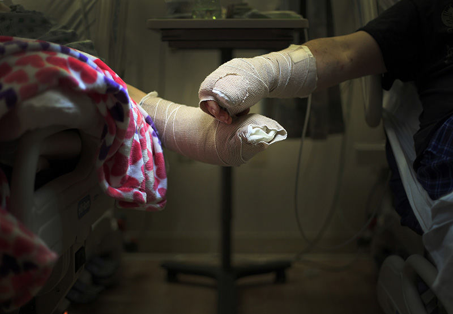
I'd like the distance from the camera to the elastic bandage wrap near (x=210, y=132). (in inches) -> 39.7
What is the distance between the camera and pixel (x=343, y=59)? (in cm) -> 111.7
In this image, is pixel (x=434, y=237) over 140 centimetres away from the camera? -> No.
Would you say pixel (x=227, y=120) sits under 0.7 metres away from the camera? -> No.
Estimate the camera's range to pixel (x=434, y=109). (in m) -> 1.112
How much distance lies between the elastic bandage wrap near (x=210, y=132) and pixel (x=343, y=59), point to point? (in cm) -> 32.2
